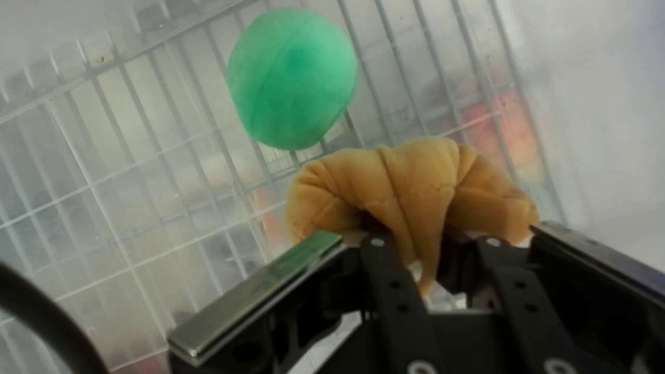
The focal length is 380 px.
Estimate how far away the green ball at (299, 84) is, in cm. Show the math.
True size ≈ 6.6 cm
Opposite edges: (233, 49), (347, 109)
Size in pixels = √((347 - 233)² + (109 - 49)²) = 129 px
Distance from the camera = focal length · true size / size in pixels = 380 · 6.6 / 129 = 19.4 cm
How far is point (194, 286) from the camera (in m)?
0.27
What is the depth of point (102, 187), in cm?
25.8
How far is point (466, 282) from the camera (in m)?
0.11
